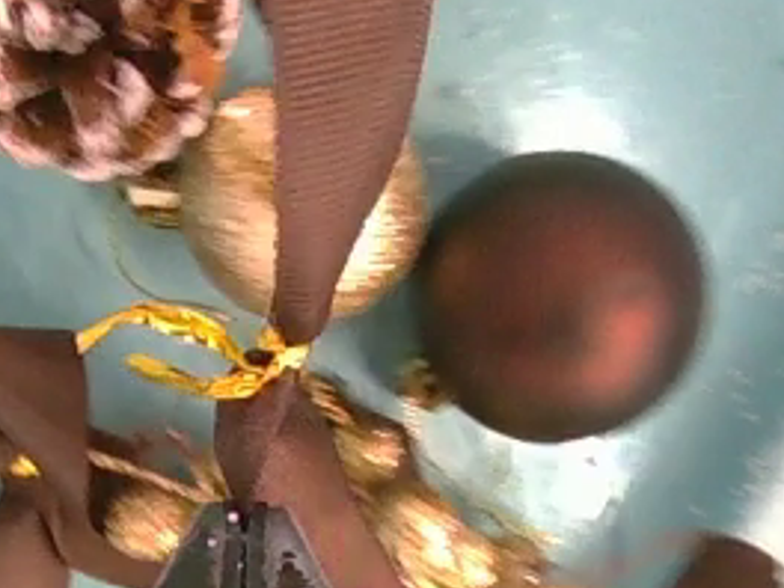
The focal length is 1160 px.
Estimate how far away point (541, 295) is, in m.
0.176
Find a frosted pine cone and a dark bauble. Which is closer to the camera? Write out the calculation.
Frosted pine cone: at (87, 13), depth: about 15.1 cm
Dark bauble: at (562, 265), depth: about 17.5 cm
Compare the depths: 15.1 < 17.5
Answer: frosted pine cone
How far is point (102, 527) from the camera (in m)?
0.189
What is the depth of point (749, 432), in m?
0.234
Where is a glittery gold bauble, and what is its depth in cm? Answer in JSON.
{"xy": [227, 173], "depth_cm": 17.0}
